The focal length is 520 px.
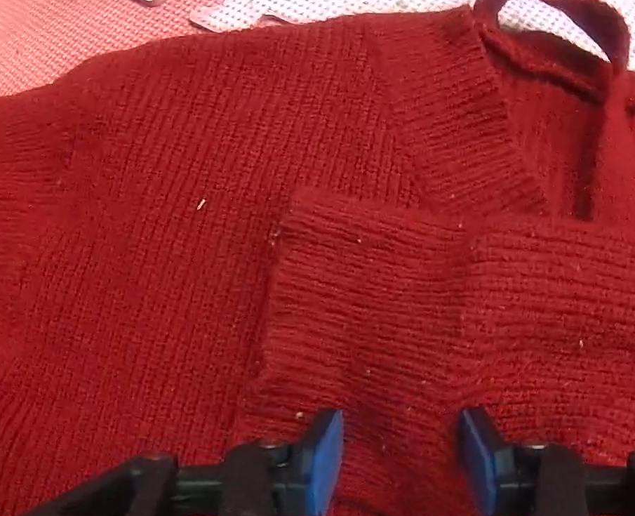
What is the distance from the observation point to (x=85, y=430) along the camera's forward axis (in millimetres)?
179

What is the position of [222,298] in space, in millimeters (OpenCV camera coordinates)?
(-34, 14, 185)

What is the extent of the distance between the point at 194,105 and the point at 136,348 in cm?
10.2

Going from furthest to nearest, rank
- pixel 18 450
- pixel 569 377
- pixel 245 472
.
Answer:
pixel 18 450 > pixel 569 377 > pixel 245 472

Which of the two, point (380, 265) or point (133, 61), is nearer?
point (380, 265)

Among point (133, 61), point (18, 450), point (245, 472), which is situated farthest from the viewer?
point (133, 61)

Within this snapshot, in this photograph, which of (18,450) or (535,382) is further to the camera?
(18,450)

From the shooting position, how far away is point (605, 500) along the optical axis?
0.08m

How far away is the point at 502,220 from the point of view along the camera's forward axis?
0.17 meters

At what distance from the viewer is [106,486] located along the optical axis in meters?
0.08

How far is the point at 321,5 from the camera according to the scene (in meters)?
0.24

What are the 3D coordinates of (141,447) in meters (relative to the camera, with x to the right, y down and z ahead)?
(-0.066, 0.067, 0.173)

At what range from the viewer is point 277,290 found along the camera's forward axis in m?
0.17

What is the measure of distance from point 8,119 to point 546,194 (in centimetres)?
26.3

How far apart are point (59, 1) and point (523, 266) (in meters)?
0.32

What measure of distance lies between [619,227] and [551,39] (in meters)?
0.10

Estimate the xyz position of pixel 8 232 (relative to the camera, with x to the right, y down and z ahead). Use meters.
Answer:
(-0.145, -0.014, 0.211)

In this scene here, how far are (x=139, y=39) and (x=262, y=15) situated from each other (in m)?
0.07

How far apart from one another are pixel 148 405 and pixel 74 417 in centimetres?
3.5

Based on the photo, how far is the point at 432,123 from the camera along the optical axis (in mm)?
190

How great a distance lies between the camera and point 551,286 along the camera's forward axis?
0.15 metres

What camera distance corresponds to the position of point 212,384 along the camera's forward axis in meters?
0.18

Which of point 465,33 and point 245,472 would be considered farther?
point 465,33
